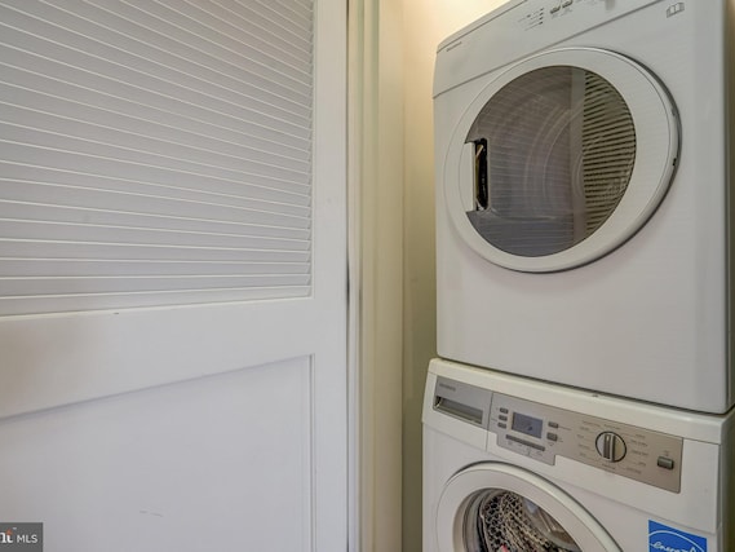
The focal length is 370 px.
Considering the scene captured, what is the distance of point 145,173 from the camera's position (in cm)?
71

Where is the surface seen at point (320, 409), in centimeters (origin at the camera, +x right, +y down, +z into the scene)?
(-13, 37, 104)

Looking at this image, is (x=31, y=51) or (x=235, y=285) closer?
(x=31, y=51)

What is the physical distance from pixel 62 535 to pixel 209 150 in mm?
751

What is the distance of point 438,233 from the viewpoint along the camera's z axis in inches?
39.5

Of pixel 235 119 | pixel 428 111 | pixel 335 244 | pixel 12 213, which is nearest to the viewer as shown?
pixel 12 213

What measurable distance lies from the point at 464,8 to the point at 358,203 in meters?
0.93

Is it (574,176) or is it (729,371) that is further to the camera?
(574,176)

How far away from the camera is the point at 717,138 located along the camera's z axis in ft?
1.95

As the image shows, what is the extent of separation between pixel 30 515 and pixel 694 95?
1275mm

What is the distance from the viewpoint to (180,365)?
2.45 feet

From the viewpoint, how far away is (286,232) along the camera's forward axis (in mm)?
957

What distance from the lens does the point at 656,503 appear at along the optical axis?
61 centimetres

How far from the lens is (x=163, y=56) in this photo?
730 millimetres

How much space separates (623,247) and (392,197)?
2.04ft

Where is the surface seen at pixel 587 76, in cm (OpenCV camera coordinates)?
(43, -39, 74)

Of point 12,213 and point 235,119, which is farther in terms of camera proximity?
point 235,119

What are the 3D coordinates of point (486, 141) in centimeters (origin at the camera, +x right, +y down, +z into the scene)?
(28, -32, 90)

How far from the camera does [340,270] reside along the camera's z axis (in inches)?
43.0

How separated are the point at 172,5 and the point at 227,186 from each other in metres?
0.36

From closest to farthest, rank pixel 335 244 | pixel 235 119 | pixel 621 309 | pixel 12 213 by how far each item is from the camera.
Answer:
1. pixel 12 213
2. pixel 621 309
3. pixel 235 119
4. pixel 335 244

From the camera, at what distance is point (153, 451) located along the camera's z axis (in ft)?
2.40

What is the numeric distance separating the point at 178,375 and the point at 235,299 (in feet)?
0.65
